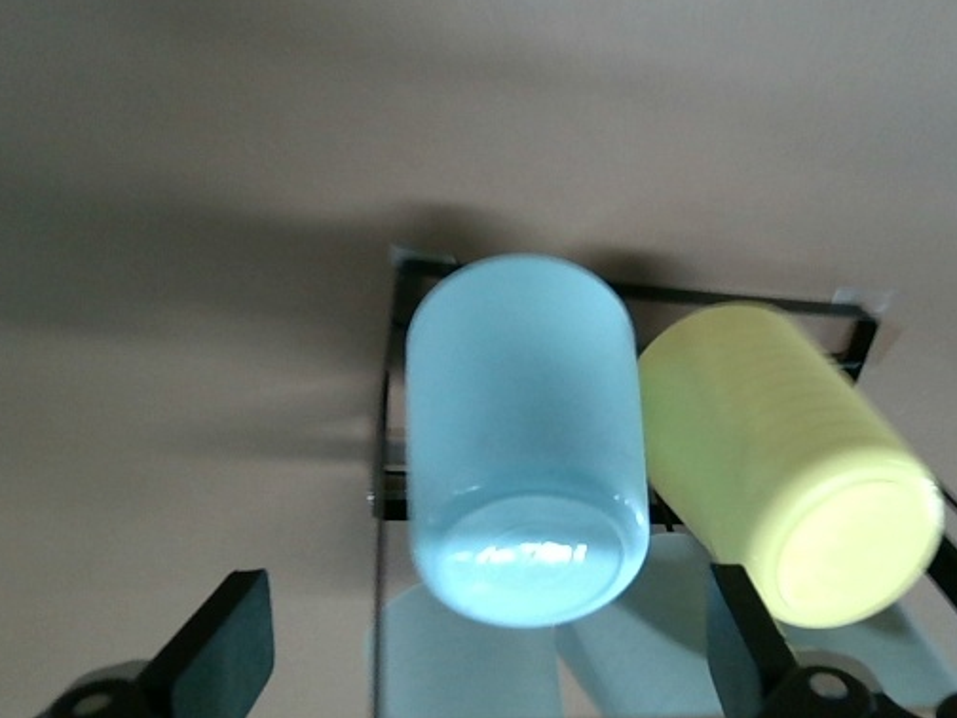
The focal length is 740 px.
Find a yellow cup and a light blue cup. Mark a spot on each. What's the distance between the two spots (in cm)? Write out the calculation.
Yellow cup: at (781, 466), depth ≈ 19.2 cm
Light blue cup: at (526, 475), depth ≈ 17.5 cm
Offset in the image plane ≈ 6.6 cm
Depth offset = 19.2 - 17.5 = 1.7 cm
Straight-line distance = √(offset in the image plane² + depth offset²) = √(6.6² + 1.7²) = 6.8 cm
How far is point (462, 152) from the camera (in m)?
0.294
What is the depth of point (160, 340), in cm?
30.6
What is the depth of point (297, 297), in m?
0.308
